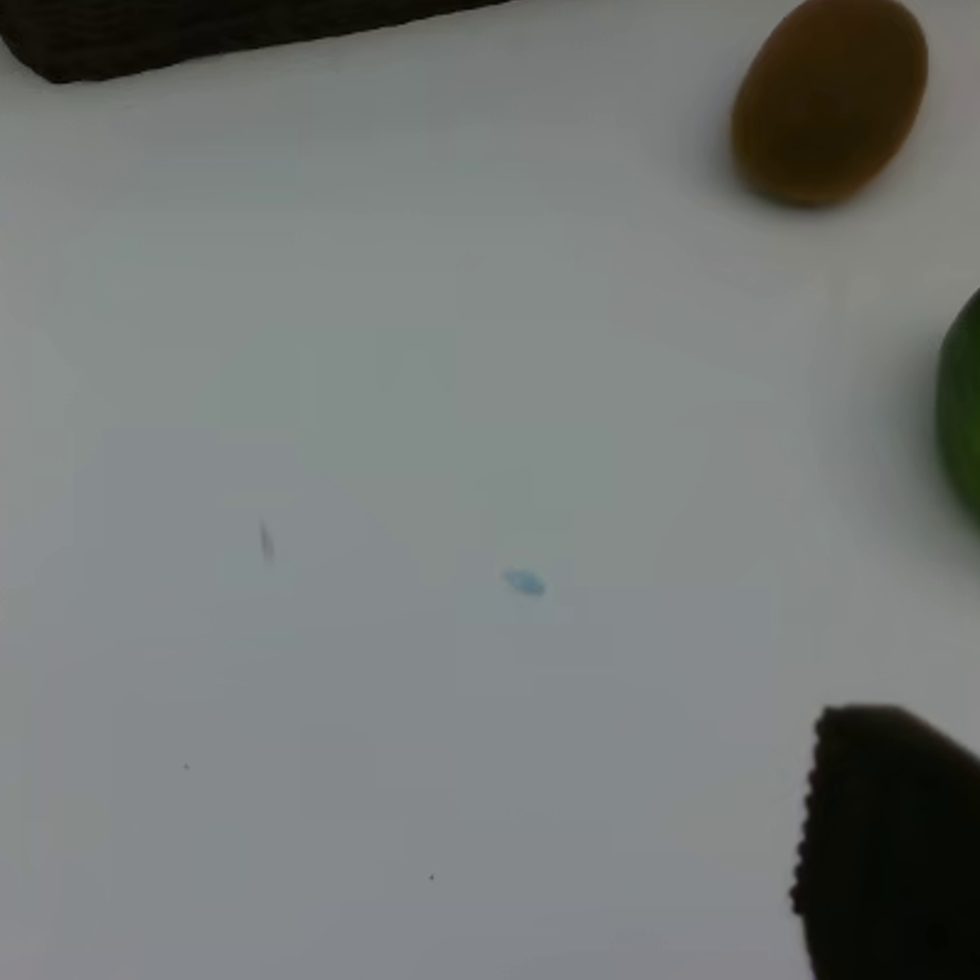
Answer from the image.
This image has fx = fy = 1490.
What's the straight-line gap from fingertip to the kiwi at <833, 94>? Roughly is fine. 40cm.
